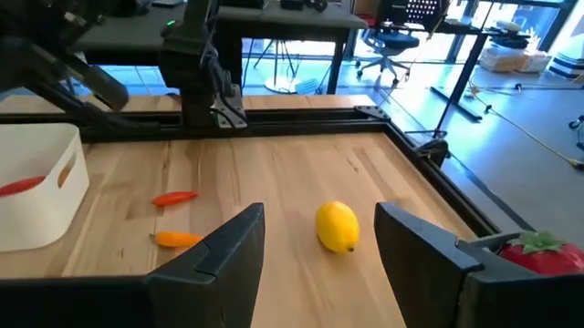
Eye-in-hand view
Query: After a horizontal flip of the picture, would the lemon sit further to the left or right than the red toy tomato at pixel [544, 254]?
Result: right
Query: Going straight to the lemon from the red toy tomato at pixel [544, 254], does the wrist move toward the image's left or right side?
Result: left
